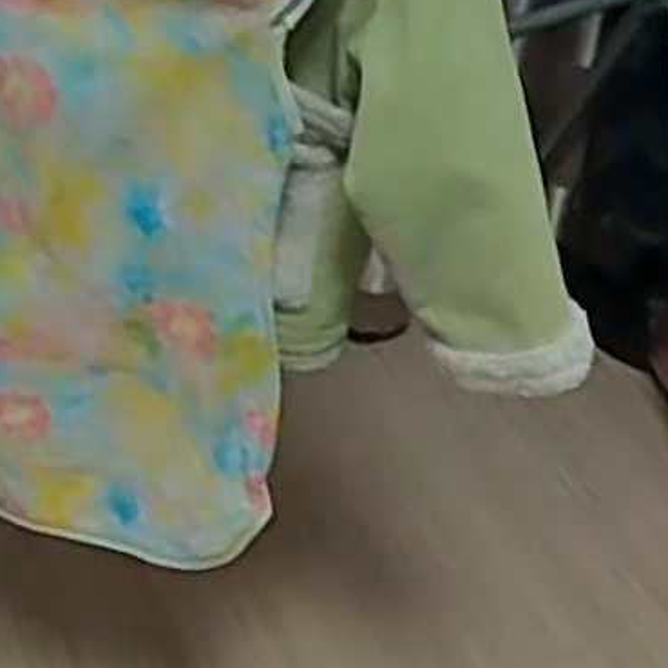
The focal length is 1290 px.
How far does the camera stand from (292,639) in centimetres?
160.5

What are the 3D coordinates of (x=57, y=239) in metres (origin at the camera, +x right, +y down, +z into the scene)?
(-0.176, -0.060, 0.820)

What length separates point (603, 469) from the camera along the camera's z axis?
80.34 inches

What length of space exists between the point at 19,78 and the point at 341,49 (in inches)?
7.39

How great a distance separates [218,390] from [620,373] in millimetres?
1358

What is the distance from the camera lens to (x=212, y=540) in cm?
92.8

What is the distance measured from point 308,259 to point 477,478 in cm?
111.6

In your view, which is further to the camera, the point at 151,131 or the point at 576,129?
the point at 576,129

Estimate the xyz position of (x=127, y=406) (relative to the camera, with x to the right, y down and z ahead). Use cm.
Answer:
(-14.3, 5.0, 89.3)

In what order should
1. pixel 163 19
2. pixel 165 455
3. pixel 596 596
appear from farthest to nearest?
pixel 596 596
pixel 165 455
pixel 163 19

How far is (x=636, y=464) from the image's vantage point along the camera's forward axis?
2.079 metres

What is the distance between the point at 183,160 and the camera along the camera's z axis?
2.521 feet

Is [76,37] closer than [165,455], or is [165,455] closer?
[76,37]

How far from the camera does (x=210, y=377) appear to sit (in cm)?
87.6

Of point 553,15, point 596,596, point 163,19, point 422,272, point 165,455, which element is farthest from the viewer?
point 596,596

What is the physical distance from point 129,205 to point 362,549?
982 millimetres

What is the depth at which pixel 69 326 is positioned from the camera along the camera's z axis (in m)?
0.857

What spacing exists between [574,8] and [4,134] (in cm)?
98.1

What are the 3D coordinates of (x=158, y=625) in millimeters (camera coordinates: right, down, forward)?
(-215, 357, 1584)

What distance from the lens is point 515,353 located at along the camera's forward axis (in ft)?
2.609

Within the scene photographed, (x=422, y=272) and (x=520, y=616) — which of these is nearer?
(x=422, y=272)

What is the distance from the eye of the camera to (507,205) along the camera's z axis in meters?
0.771

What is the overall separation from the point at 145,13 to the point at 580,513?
140.6 centimetres
